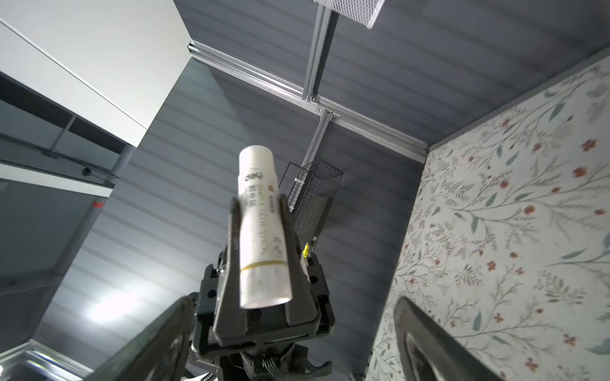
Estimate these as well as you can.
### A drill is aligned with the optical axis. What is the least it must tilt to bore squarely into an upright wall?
2 deg

